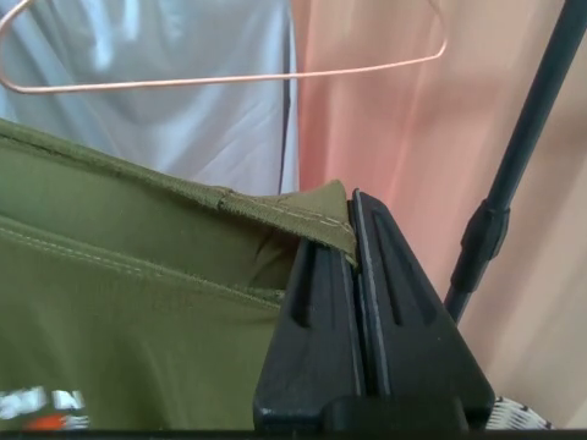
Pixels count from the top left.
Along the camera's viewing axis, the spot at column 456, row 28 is 55 cm out.
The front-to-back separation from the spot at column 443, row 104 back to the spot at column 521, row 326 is 16 cm.
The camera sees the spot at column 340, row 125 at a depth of 68 cm.
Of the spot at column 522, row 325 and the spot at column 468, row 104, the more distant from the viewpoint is the spot at column 522, row 325.
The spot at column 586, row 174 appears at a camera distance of 58 cm.
